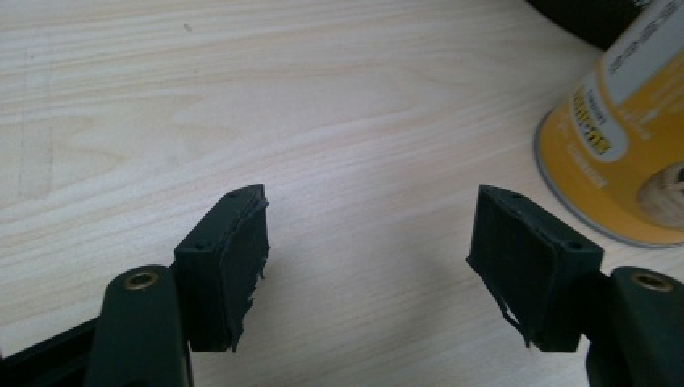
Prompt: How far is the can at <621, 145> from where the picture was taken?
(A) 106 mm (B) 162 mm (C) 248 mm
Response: A

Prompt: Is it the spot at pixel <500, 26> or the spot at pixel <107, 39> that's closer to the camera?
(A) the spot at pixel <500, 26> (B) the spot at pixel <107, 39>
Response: B

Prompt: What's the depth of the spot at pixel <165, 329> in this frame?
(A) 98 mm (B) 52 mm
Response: B

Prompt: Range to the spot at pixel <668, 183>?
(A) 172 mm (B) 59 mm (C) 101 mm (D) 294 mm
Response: C

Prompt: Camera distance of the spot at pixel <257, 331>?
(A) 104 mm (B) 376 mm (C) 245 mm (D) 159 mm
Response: A

